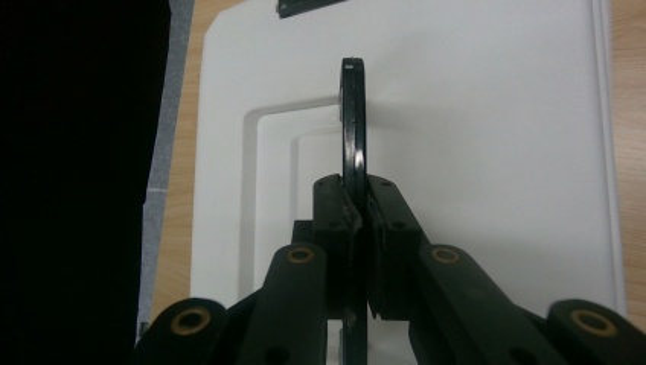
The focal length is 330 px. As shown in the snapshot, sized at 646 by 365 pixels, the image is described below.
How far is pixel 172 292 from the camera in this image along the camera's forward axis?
402 millimetres

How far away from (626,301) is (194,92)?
1.510 ft

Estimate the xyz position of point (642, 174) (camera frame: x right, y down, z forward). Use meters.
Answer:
(0.211, -0.005, 0.217)

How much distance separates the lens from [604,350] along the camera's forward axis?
50 mm

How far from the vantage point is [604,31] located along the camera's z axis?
0.234 meters

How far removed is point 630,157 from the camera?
0.221 meters

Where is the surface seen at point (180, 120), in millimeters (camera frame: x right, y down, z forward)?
(-184, -80, 429)

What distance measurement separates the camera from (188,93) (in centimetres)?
42.8

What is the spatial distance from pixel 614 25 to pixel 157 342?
1.059 feet

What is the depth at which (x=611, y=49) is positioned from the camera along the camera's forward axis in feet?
0.757

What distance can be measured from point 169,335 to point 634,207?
11.17 inches

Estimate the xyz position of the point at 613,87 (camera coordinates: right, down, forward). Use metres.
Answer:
(0.202, -0.066, 0.229)

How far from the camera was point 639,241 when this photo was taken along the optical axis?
0.215m

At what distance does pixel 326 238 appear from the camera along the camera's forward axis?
0.259 feet

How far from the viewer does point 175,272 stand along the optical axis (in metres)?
0.403
